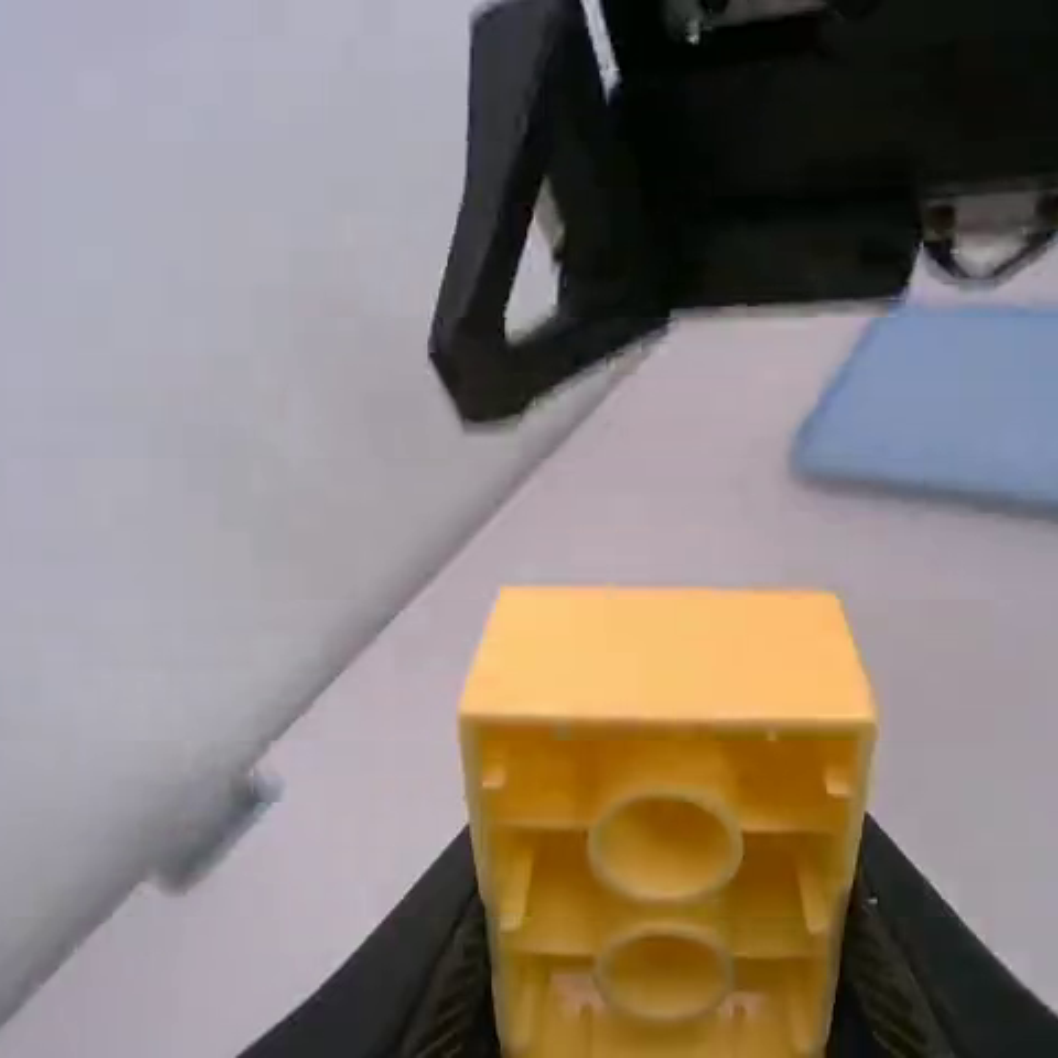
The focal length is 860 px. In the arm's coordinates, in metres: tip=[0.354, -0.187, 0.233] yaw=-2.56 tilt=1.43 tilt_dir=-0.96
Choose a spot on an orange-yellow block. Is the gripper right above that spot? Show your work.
Orange-yellow block: at (668, 739)
Going straight down, the gripper lands at: (664, 849)
Offset right in the image ~ 0.007 m
Offset up in the image ~ -0.012 m (measured parallel to the ground, though from here the point appears above the landing spot)
Image right, in the arm's axes = (cos(yaw), sin(yaw)) = (cos(-2.56), sin(-2.56)) = (-0.836, -0.549)
Image up, in the arm's axes = (-sin(yaw), cos(yaw)) = (0.549, -0.836)
Move = offset right * image right + offset up * image up = 0.007 * (-0.836, -0.549) + (-0.012) * (0.549, -0.836) = (-0.012, 0.006) m
Target = tip + move = (0.354, -0.187) + (-0.012, 0.006) = (0.342, -0.181) m
Distance to move = sqrt((-0.012)**2 + 0.006**2) = 0.013 m
Lined up (within 0.02 m)? 0.013 < 0.02, so yes
